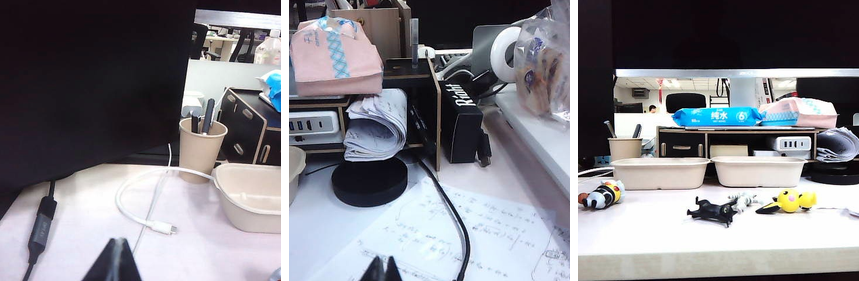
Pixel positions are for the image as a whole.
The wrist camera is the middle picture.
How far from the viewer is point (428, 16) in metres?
0.88

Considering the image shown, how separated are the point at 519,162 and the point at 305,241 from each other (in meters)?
0.31

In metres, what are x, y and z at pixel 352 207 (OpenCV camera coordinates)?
(-0.093, 0.081, 0.367)

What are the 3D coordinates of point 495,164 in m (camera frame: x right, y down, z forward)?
(0.098, 0.035, 0.463)

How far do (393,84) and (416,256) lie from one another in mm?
276

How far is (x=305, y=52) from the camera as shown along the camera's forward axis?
0.36 metres

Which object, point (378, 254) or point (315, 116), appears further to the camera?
point (315, 116)

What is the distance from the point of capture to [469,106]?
0.45 m

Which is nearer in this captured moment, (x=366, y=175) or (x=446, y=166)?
(x=366, y=175)

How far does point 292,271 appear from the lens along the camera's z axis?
284 mm

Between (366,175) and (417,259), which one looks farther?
(366,175)

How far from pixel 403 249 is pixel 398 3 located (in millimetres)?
477

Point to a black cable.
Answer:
[463, 228]

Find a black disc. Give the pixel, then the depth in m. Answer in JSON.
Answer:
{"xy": [369, 181], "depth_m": 0.391}

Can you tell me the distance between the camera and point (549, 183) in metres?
0.42

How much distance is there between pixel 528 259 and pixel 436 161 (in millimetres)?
174

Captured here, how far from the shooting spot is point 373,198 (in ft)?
1.20

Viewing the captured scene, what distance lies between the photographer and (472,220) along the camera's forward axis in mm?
351

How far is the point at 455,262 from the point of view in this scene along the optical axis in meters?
0.30
